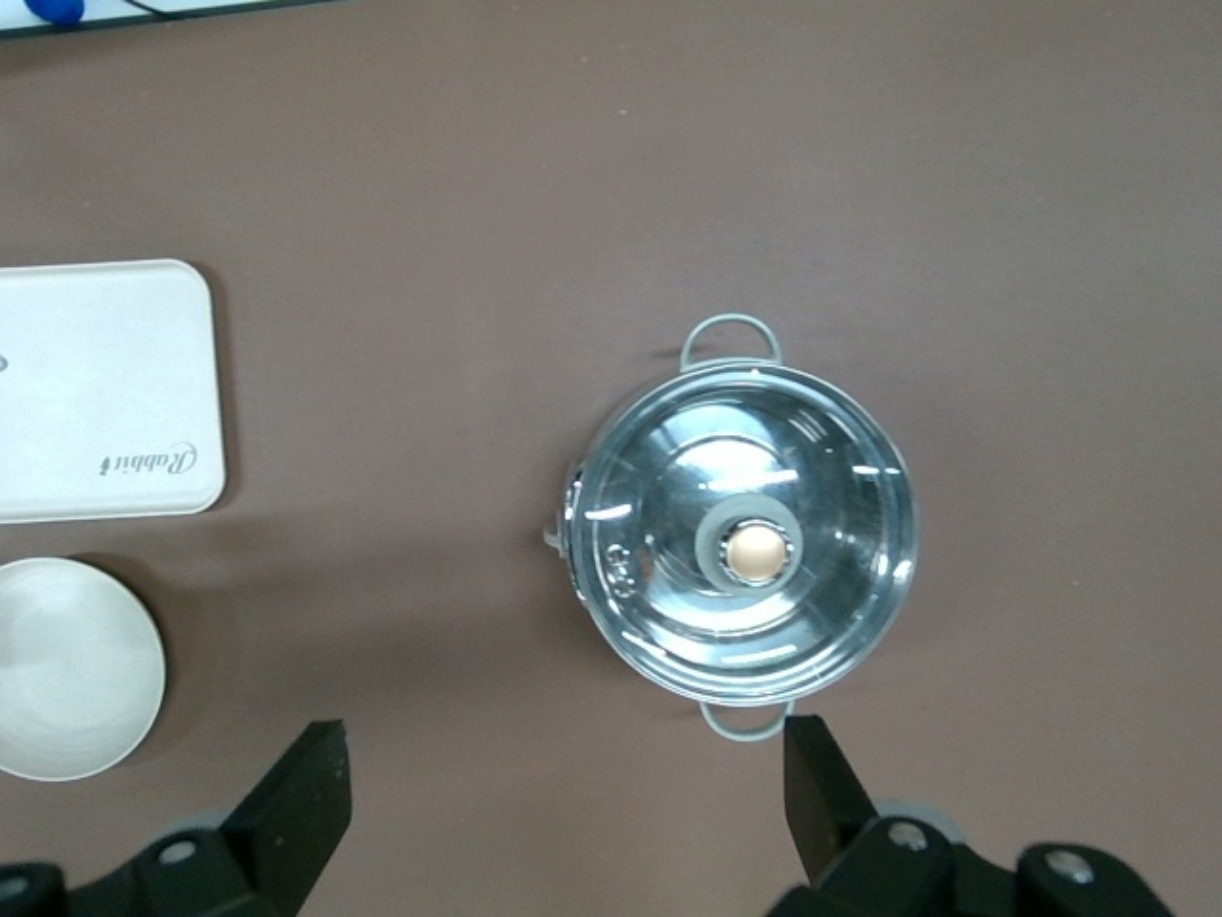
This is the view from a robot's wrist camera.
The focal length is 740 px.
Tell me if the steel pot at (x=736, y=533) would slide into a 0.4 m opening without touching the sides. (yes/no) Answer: yes
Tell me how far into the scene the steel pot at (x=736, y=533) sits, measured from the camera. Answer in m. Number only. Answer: 0.465
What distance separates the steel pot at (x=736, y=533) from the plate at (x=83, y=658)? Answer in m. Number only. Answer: 0.602
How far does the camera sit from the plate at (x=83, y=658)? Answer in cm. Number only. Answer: 65.9
